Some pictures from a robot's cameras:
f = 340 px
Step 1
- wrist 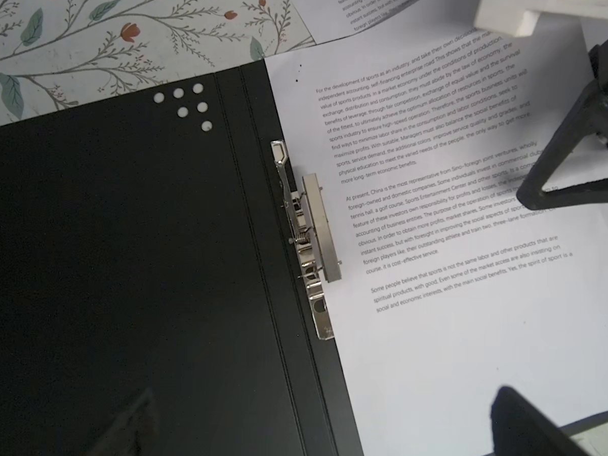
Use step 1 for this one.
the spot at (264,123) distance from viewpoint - 25.9 cm
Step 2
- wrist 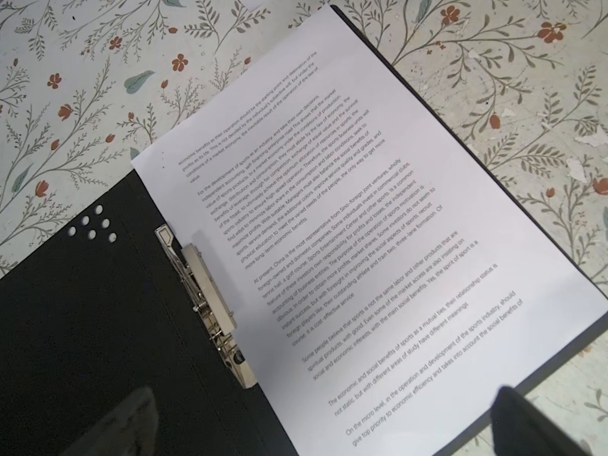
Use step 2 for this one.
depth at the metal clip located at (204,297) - 26.2 cm
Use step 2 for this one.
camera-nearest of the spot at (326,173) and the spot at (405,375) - The spot at (405,375)
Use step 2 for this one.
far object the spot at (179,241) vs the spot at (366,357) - The spot at (179,241)
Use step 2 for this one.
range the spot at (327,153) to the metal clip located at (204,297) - 14.0 cm
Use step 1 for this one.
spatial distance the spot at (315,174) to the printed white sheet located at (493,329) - 16.1 cm
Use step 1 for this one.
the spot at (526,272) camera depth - 24.0 cm
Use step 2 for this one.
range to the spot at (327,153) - 26.8 cm
